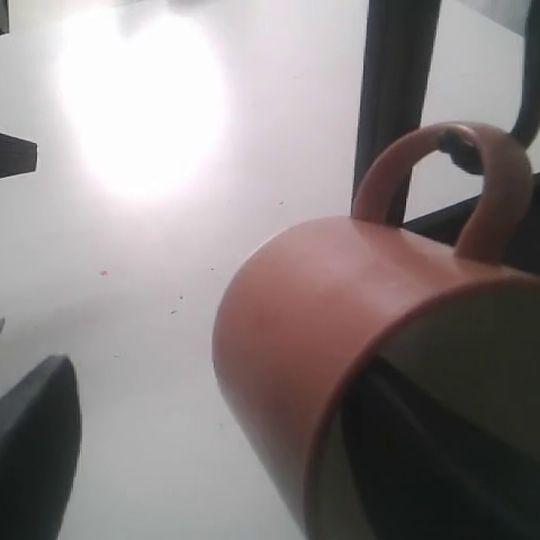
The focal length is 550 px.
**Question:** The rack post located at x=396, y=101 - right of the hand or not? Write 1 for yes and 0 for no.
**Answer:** 1

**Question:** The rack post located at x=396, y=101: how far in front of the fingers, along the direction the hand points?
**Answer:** 0.089 m forward.

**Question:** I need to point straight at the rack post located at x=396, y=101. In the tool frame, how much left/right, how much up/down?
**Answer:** 0.068 m right / 0.052 m up.

